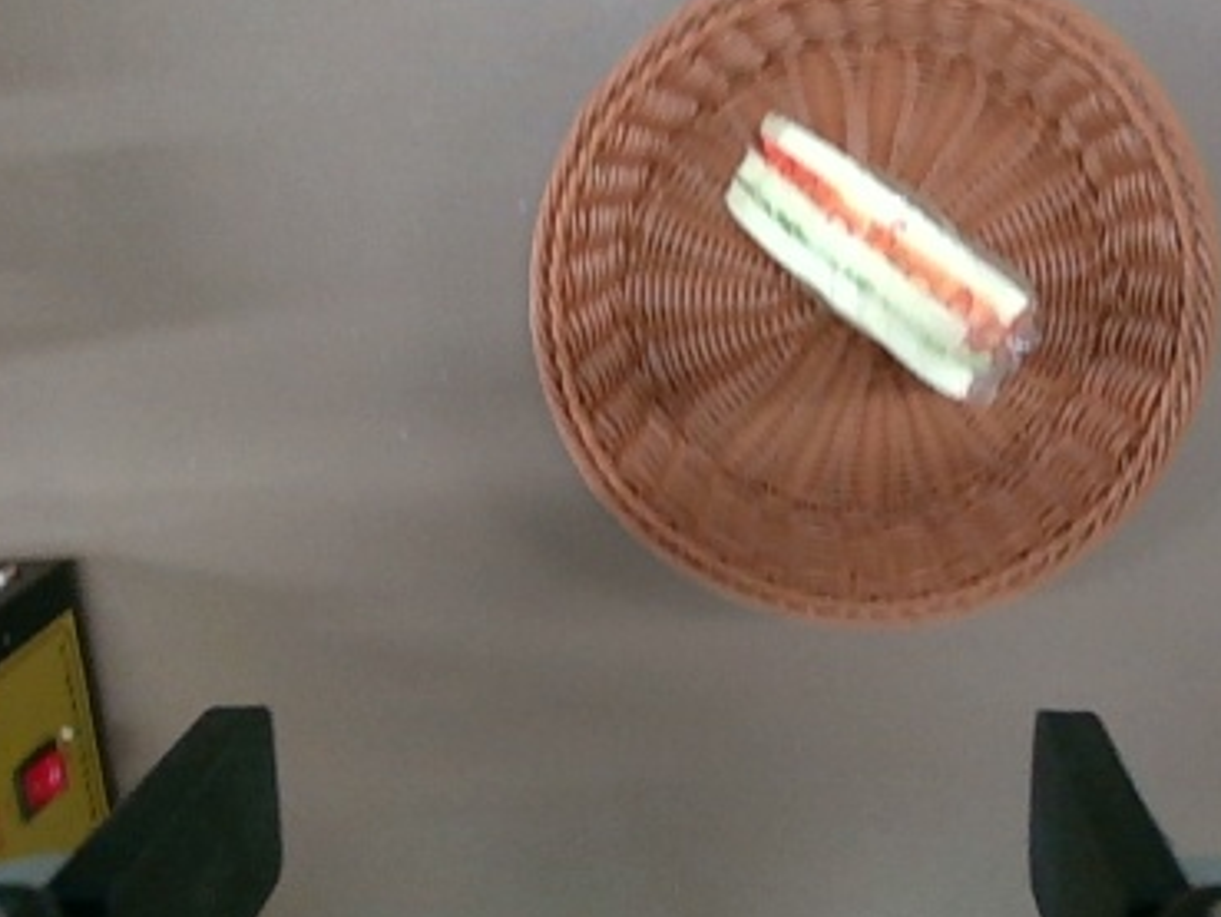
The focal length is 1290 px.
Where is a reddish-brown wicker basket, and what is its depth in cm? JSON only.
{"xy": [732, 418], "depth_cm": 60.0}
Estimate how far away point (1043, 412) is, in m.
0.595
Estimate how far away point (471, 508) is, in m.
0.619
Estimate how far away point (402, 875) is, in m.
0.656
